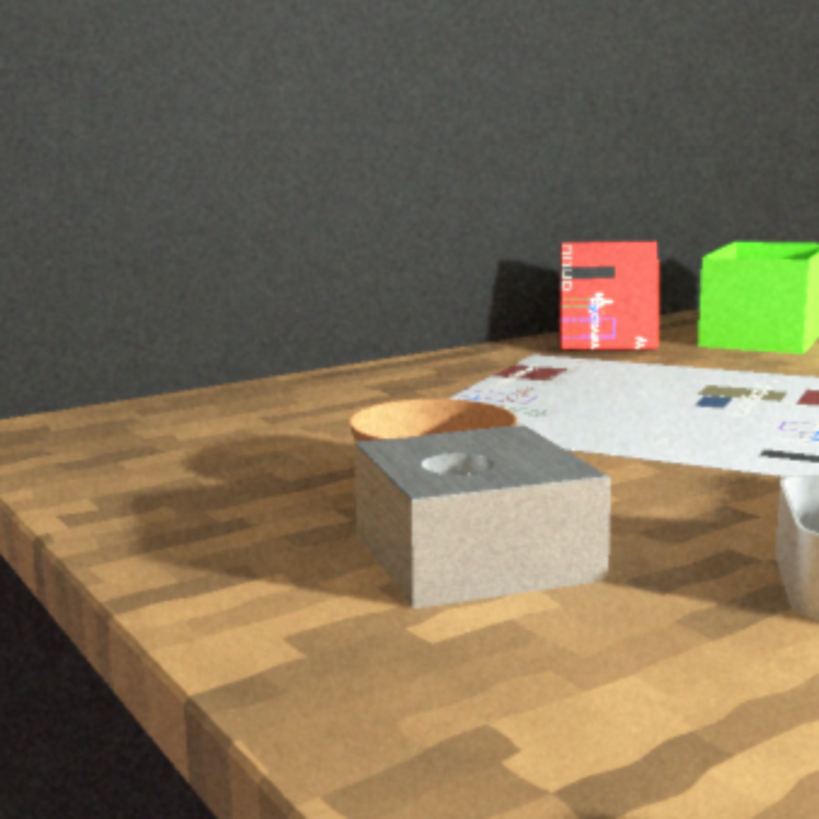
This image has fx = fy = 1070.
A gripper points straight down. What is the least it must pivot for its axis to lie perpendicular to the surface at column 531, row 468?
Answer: 0 deg
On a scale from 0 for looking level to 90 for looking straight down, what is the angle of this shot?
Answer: 14 deg
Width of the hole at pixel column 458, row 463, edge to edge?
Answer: 1 inch
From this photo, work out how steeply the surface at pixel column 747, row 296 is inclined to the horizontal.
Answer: 90 deg
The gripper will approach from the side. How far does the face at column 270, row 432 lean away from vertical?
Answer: 90 deg
